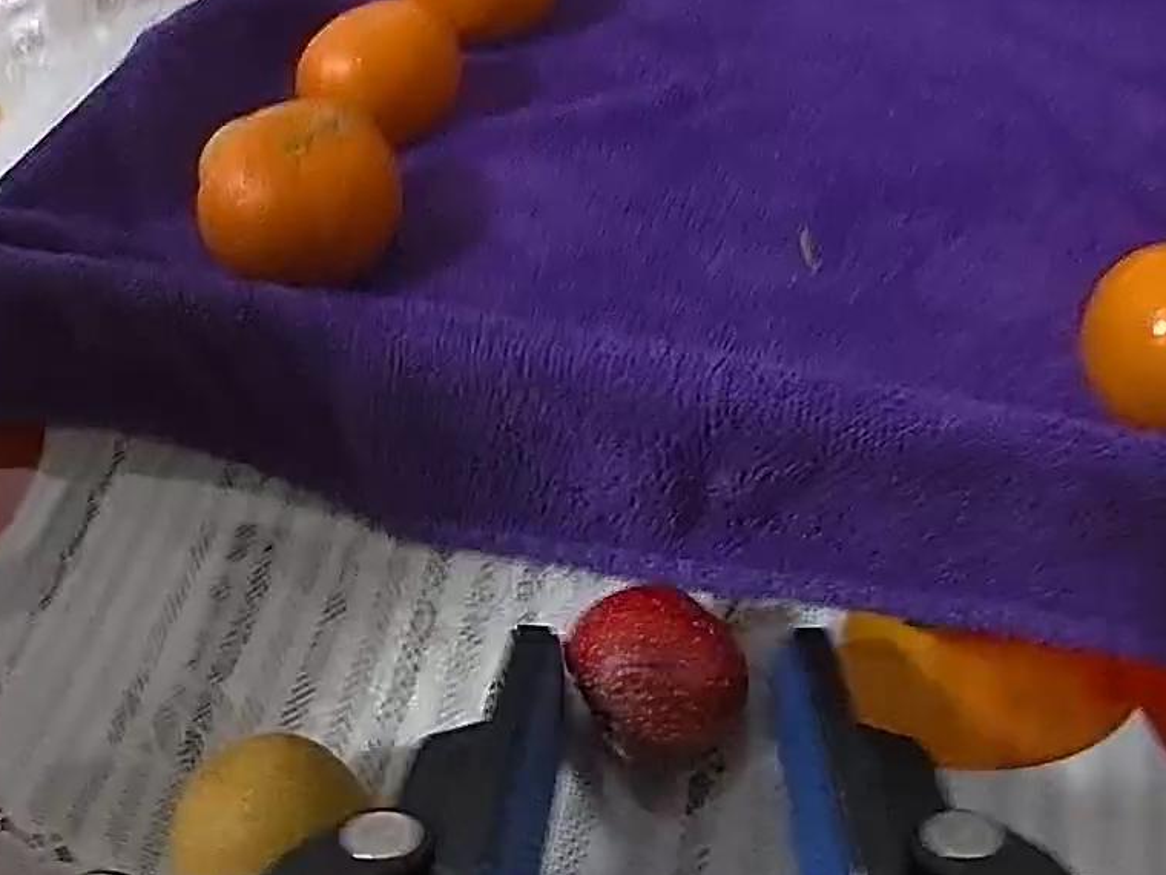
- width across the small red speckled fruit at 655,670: 2 cm
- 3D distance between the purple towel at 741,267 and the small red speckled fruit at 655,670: 9 cm
